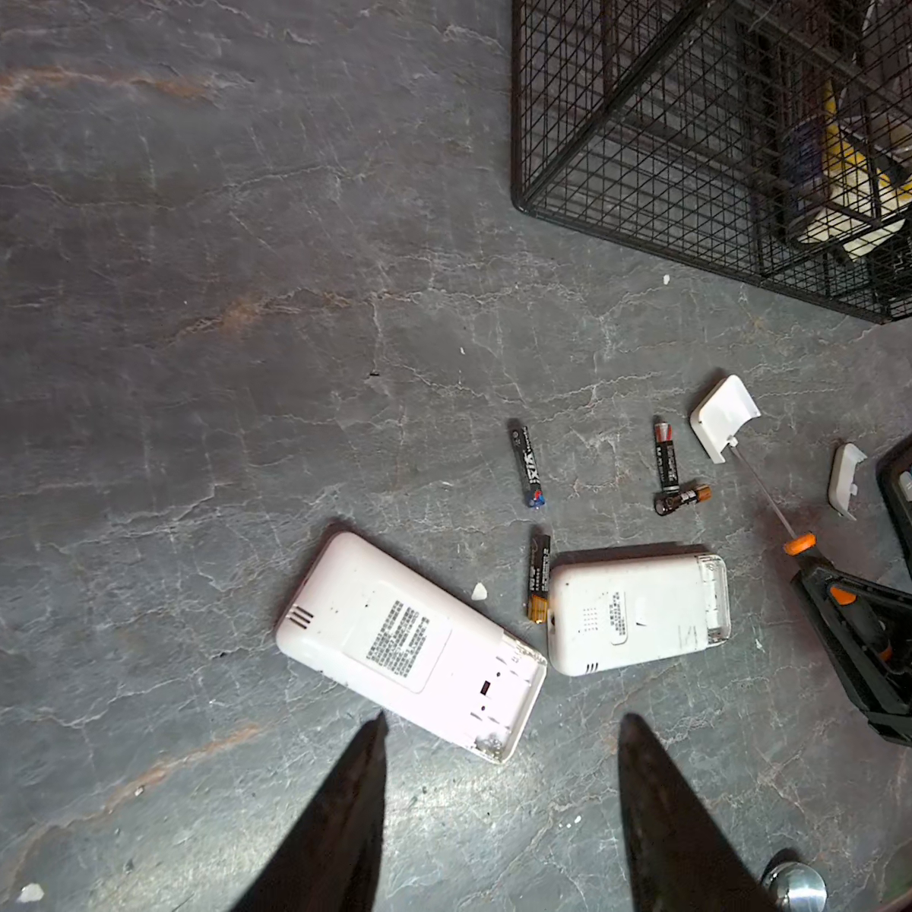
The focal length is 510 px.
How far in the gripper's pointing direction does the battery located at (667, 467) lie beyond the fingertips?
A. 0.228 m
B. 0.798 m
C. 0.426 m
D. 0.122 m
A
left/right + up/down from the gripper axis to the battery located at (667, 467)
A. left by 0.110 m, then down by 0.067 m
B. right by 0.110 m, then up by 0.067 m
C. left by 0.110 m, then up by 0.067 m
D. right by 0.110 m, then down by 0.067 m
D
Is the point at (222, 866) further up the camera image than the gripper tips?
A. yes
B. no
B
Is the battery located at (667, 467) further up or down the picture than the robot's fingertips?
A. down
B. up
B
